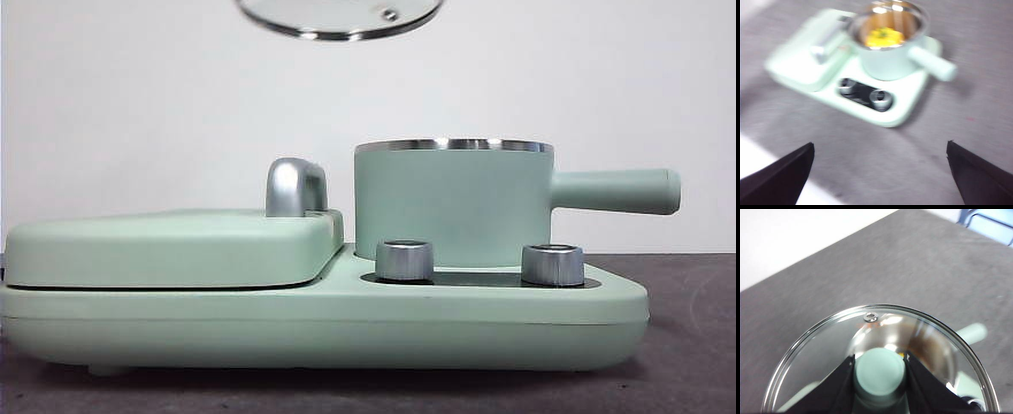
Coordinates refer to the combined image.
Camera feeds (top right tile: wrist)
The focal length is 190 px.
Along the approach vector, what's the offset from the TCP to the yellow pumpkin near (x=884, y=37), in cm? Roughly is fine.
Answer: Roughly 33 centimetres.
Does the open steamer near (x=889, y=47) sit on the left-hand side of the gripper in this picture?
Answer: No.
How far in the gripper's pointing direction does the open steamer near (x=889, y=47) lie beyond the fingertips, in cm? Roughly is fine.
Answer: Roughly 24 centimetres.
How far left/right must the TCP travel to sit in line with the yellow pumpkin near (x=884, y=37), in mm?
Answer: Right: 10 millimetres.
